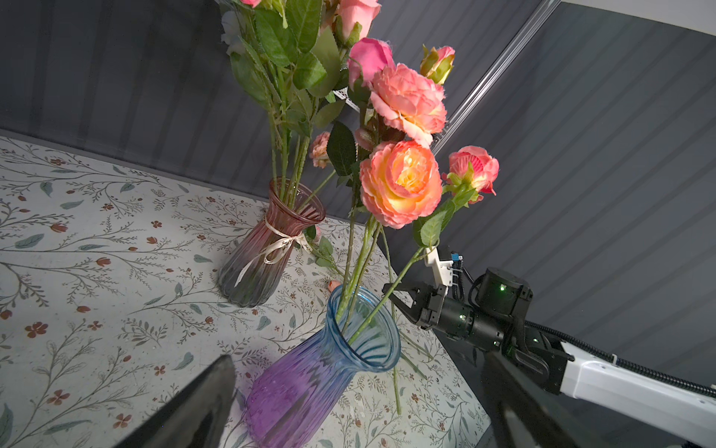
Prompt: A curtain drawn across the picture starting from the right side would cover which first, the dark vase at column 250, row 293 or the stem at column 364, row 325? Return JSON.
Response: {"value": "the stem"}

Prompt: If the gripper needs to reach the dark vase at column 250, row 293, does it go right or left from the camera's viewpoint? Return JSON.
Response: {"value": "left"}

